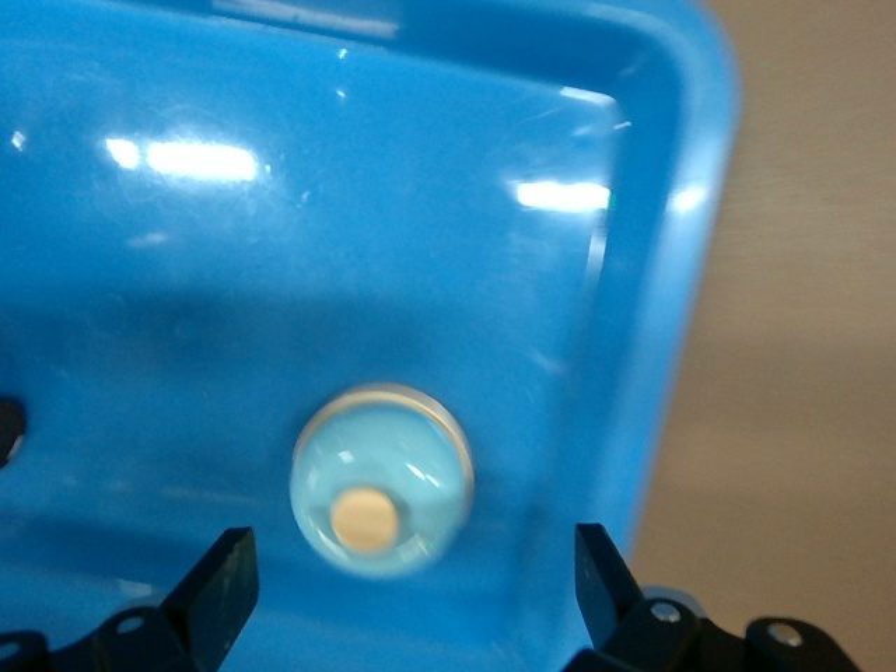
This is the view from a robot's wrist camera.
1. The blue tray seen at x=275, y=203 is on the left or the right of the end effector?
I'd say left.
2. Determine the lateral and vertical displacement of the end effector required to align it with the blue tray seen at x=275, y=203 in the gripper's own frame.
The gripper should go 52 mm left and 104 mm up.
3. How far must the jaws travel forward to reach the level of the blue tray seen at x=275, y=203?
41 mm from the fingertips.
